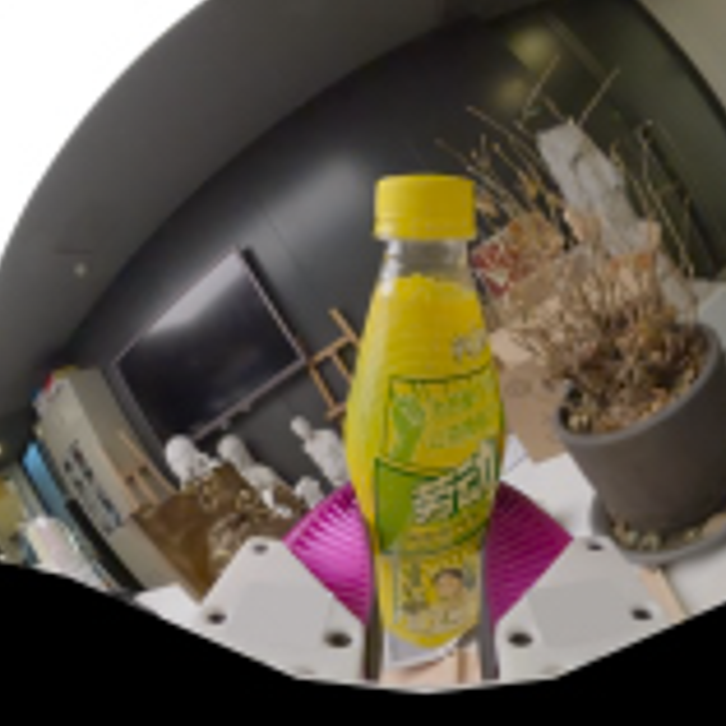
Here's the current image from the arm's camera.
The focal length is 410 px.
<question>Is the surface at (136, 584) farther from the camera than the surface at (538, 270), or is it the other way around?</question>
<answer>The surface at (136, 584)</answer>
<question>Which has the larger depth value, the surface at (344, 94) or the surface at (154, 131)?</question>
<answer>The surface at (344, 94)</answer>
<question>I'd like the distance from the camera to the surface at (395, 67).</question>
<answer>Approximately 2.20 metres</answer>
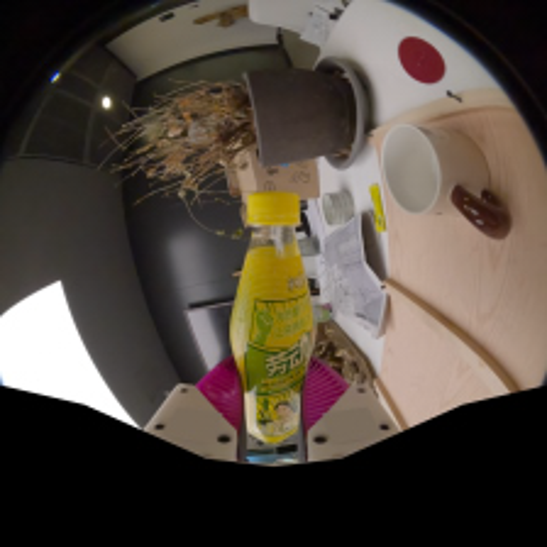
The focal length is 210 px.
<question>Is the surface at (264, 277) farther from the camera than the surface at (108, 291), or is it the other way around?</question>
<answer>The surface at (108, 291)</answer>
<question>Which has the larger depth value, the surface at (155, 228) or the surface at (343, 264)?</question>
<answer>The surface at (155, 228)</answer>
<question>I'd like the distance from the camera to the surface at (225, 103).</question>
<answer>Approximately 0.28 metres</answer>
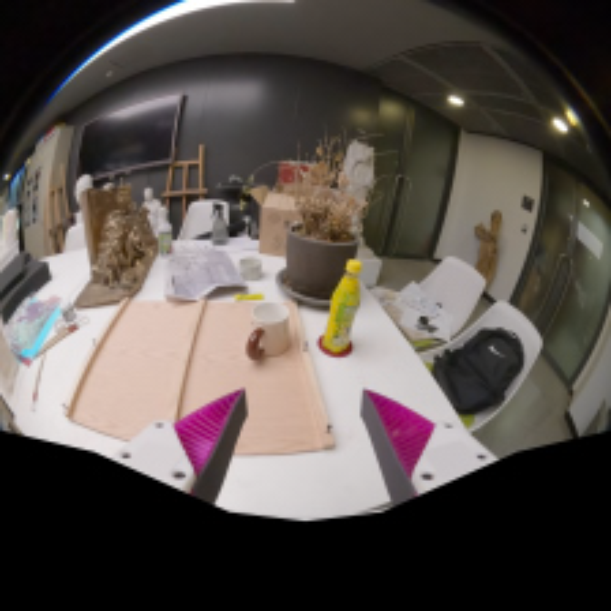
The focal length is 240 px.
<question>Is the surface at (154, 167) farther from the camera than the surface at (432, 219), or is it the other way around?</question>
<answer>The surface at (432, 219)</answer>
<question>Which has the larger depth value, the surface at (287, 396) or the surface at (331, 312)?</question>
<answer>The surface at (331, 312)</answer>
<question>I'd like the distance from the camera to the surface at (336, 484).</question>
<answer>Approximately 0.30 metres</answer>
